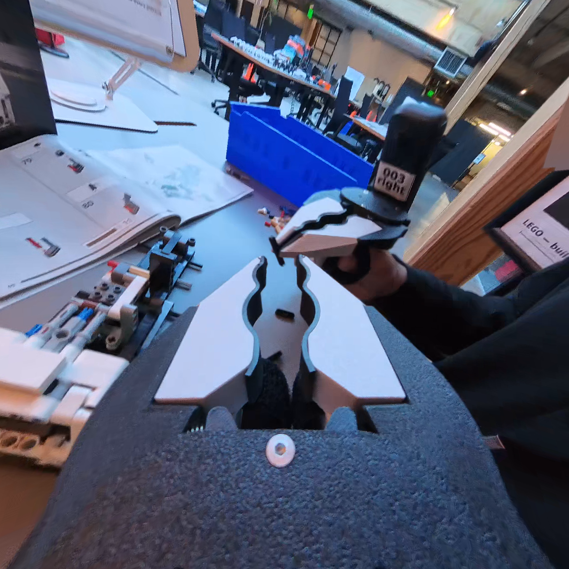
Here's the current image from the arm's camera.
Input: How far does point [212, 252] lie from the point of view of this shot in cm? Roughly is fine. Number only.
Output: 30
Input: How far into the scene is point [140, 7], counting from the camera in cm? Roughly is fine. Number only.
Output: 35
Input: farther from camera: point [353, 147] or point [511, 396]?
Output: point [353, 147]
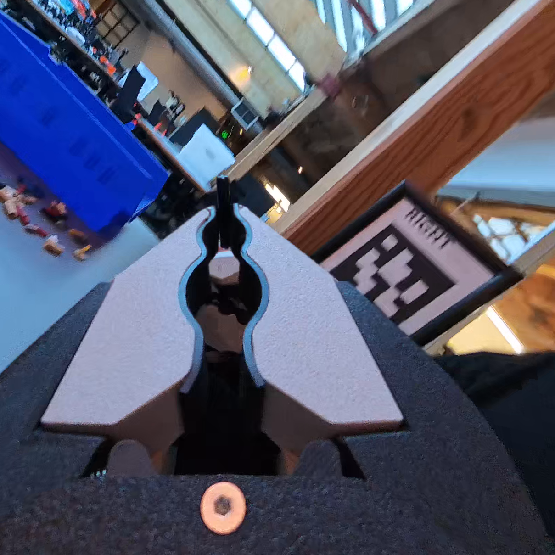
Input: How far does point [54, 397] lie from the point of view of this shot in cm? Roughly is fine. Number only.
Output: 6
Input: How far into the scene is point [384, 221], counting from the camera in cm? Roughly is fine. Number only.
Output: 70
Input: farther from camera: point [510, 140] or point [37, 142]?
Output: point [510, 140]
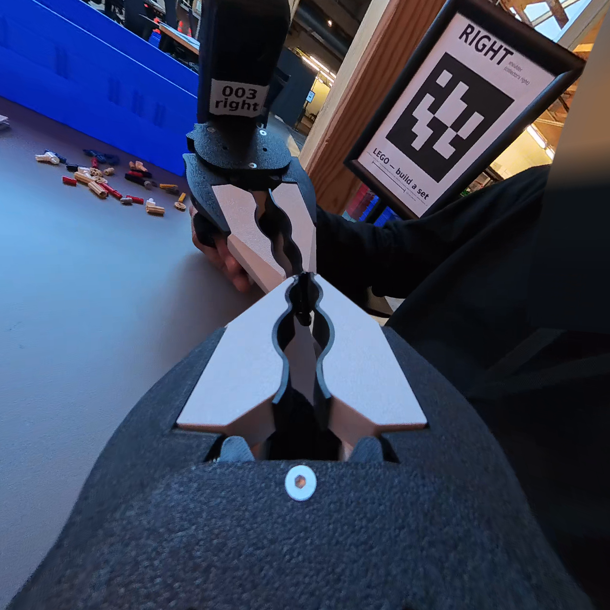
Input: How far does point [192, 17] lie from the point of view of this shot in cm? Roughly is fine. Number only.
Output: 395
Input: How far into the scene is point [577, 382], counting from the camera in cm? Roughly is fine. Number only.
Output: 21
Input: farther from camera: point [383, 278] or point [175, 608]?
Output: point [383, 278]
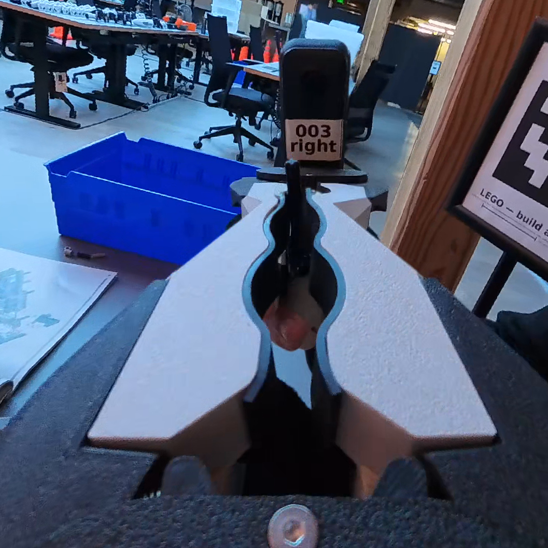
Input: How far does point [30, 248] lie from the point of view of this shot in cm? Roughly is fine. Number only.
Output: 55
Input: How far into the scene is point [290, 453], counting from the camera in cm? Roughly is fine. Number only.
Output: 32
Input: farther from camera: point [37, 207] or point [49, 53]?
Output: point [49, 53]
